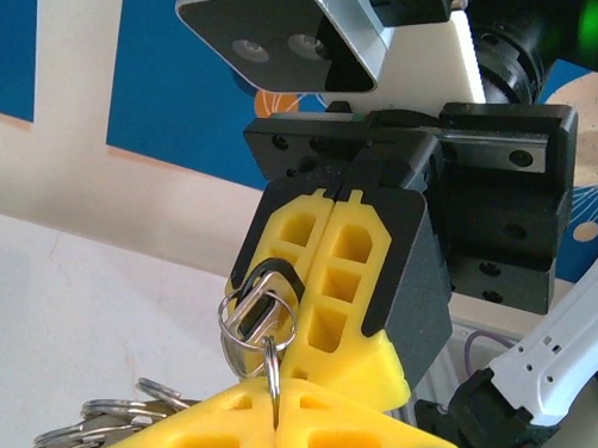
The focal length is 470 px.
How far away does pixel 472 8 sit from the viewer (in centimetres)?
18.6

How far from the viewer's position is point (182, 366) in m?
0.54

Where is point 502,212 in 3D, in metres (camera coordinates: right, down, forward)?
(0.058, -0.003, 0.138)

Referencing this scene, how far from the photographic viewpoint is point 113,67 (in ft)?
2.06

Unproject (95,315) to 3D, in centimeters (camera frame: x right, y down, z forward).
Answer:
(-25.2, 11.3, 56.4)

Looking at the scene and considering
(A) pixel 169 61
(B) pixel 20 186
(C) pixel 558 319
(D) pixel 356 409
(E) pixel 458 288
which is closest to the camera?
(D) pixel 356 409

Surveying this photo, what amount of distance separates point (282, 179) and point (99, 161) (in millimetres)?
629

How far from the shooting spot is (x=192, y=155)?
0.69m

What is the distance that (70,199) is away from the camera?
72.7cm

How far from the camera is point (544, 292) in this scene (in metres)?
0.15

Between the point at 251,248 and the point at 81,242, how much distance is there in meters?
0.61

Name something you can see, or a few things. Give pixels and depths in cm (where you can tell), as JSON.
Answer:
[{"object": "keyring", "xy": [81, 435]}, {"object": "key", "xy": [273, 274], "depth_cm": 11.5}]

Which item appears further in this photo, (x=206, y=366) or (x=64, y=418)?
(x=206, y=366)

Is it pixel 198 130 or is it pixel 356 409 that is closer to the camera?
pixel 356 409

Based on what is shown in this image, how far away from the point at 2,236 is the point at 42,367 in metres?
0.25

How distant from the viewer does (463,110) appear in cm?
13.5

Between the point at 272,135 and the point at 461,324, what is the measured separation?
0.71 metres

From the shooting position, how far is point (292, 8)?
0.317 ft
